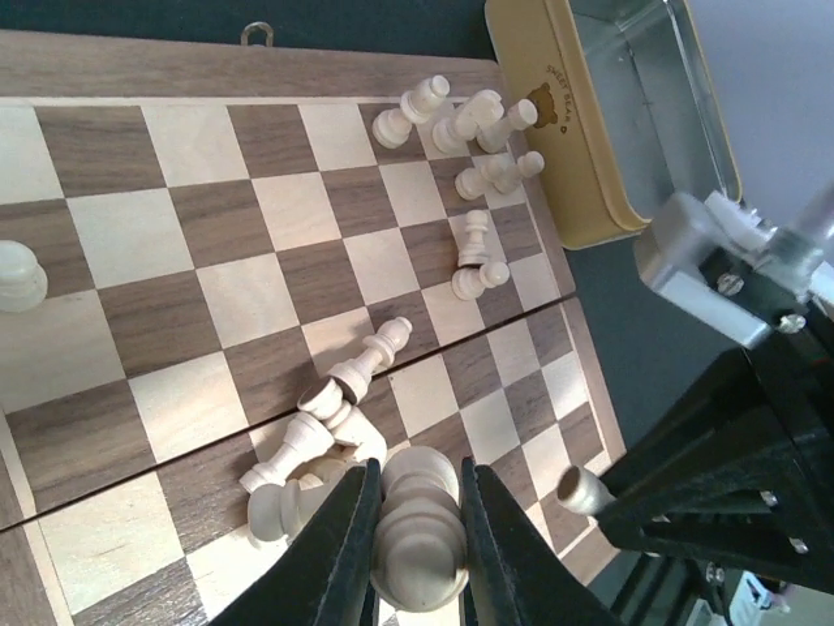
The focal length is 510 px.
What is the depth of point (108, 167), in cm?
16.6
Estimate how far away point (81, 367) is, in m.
0.15
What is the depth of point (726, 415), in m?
0.18
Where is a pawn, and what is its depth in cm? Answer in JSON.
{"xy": [471, 281], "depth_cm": 23.6}
